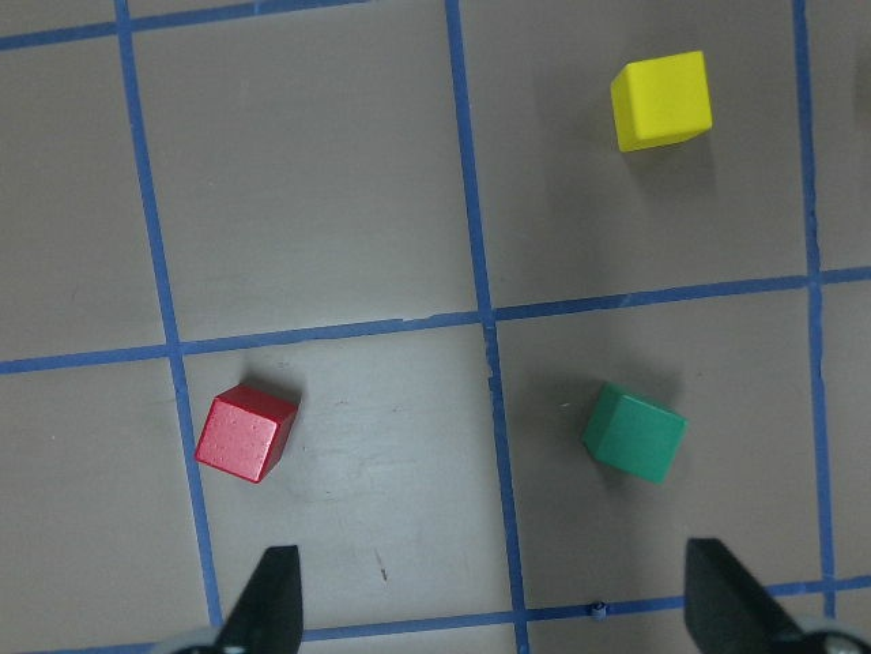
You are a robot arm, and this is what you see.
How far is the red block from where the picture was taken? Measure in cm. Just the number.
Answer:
43.1
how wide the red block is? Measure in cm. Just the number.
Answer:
5.6
